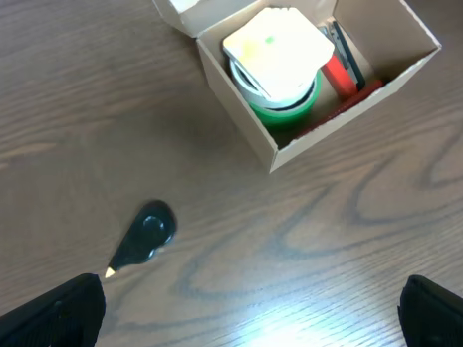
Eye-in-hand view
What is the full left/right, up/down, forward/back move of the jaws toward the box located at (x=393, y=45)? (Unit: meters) 0.153 to the right, then 0.051 up, then 0.298 forward
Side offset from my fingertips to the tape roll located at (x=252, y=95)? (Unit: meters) 0.003 to the right
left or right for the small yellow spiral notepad right
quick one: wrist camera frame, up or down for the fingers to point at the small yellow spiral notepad up
